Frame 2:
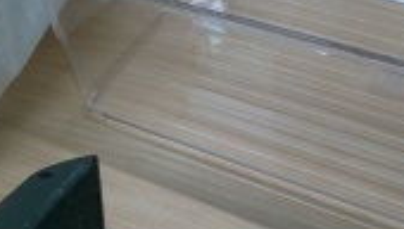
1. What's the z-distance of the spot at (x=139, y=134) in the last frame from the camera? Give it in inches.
About 9.2 inches.
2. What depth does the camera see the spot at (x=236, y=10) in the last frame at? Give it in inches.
11.5 inches.
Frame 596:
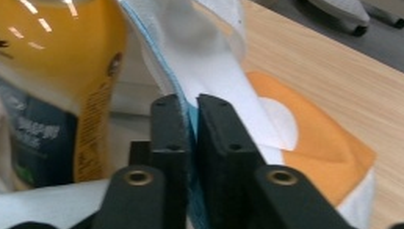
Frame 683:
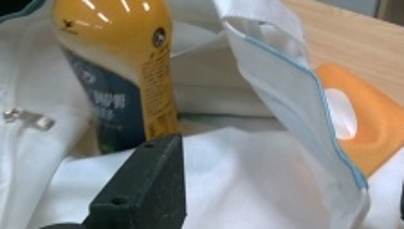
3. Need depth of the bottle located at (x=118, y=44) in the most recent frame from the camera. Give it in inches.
Looks like 7.9 inches.
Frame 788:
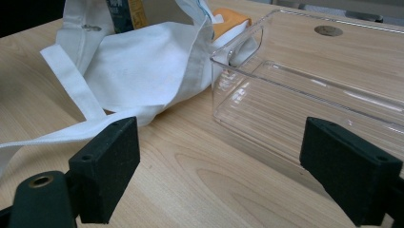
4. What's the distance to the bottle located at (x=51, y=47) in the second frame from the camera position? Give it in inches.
About 4.5 inches.
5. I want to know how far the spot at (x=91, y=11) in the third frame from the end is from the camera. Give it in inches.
Approximately 4.8 inches.
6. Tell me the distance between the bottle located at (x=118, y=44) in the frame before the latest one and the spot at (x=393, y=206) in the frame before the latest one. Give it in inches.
Close to 6.4 inches.
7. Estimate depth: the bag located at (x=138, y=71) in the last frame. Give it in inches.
10.9 inches.
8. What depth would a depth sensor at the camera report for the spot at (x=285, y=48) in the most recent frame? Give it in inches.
I'd say 13.9 inches.
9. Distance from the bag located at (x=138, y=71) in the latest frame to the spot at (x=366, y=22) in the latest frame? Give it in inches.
Around 17.8 inches, point to point.
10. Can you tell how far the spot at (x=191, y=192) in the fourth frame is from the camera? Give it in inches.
Roughly 7.1 inches.
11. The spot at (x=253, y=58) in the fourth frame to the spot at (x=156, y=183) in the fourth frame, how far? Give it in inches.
Close to 8.1 inches.
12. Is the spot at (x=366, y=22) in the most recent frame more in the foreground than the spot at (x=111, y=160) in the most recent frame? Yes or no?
No.
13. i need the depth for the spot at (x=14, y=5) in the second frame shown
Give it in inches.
About 4.3 inches from the camera.
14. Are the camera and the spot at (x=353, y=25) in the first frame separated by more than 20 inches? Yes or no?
No.
